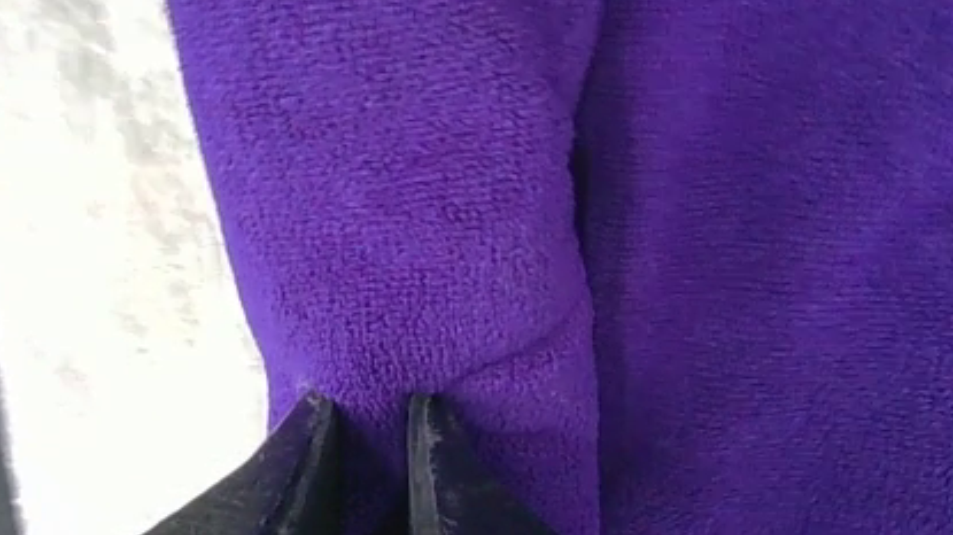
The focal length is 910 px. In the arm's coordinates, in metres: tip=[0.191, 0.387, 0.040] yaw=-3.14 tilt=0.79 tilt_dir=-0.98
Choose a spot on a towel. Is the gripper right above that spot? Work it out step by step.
Towel: pixel (804, 97)
Spot straight below the gripper: (453, 362)
Gap right in the picture ≈ 0.058 m
Gap up in the picture ≈ 0.050 m
Picture right, in the arm's axes = (cos(yaw), sin(yaw)) = (cos(-3.14), sin(-3.14)) = (-1.000, -0.002)
Picture up, in the arm's axes = (-sin(yaw), cos(yaw)) = (0.002, -1.000)
Move = gap right × picture right + gap up × picture up = 0.058 × (-1.000, -0.002) + 0.050 × (0.002, -1.000) = (-0.058, -0.050) m
Target = tip + move = (0.191, 0.387) + (-0.058, -0.050) = (0.133, 0.337) m
Length of the move = √((-0.058)² + (-0.050)²) = 0.077 m
Lined up (within 0.02 m)? 0.077 ≥ 0.02, so no
